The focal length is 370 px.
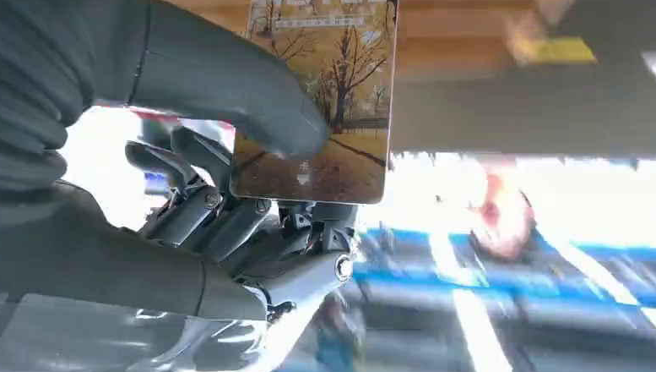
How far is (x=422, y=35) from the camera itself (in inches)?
9.37

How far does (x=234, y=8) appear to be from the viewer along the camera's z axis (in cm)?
22.4

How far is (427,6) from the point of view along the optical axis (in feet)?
0.716

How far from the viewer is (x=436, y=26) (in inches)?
9.11

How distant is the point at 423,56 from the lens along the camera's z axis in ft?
0.831

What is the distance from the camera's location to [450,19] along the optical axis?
0.740ft

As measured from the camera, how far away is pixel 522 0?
0.694 feet

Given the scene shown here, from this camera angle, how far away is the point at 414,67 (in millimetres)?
262
